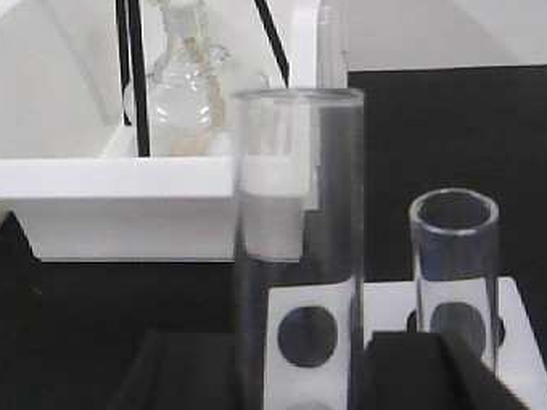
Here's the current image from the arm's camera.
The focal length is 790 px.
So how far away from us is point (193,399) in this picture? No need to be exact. Roughly 9cm
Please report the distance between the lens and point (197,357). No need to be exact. Roughly 10cm
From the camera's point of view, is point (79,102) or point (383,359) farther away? Point (79,102)
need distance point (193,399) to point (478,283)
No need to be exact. Roughly 7cm
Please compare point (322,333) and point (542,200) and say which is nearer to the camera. Point (322,333)
